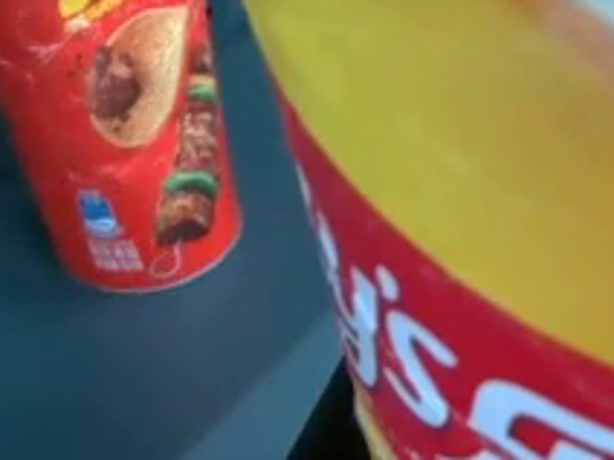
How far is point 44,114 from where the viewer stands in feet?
1.018

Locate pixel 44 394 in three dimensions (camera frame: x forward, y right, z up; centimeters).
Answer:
(32.5, -8.0, -5.3)

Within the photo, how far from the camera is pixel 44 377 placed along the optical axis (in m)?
0.330

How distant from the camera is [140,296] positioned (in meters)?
0.358

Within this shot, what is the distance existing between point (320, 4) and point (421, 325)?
1.8 centimetres

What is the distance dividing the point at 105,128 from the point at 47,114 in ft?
0.053

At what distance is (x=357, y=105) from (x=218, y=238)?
0.319 meters

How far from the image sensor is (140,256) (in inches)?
13.74

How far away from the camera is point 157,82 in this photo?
1.045 ft

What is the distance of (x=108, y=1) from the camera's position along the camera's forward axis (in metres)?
0.297

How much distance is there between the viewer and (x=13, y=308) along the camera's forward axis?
1.172ft

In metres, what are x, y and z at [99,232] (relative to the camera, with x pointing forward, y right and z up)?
(0.342, -0.066, -0.002)

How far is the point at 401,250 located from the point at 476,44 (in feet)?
0.044

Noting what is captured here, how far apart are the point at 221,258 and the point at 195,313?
0.097 feet

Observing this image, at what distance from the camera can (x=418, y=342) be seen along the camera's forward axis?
0.053 meters

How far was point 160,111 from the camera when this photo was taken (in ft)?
1.057

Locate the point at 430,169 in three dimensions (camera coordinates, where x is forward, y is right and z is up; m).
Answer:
(0.045, 0.006, 0.003)
